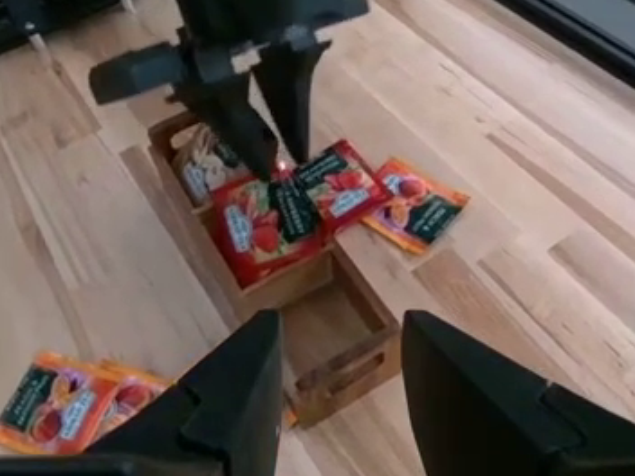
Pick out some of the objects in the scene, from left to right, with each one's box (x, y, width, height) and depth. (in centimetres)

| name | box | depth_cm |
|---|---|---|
| wooden box | [150, 114, 250, 312] | 39.6 |
| red snack packet | [213, 175, 110, 112] | 40.8 |
| red snack packet | [294, 139, 97, 94] | 46.8 |
| orange snack packet | [364, 159, 105, 95] | 45.3 |

